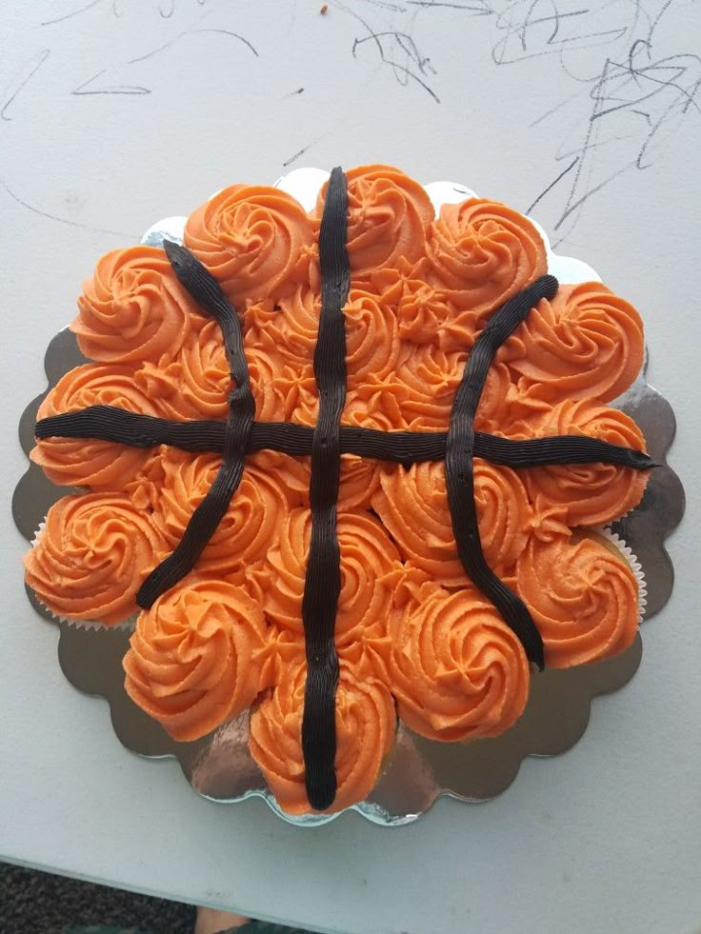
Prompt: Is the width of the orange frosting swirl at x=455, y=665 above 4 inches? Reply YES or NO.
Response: NO

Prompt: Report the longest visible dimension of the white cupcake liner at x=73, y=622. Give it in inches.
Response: 2.6

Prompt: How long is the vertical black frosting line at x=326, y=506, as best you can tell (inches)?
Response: 11.7

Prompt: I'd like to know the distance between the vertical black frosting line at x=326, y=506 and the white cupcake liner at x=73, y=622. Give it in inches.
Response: 5.7

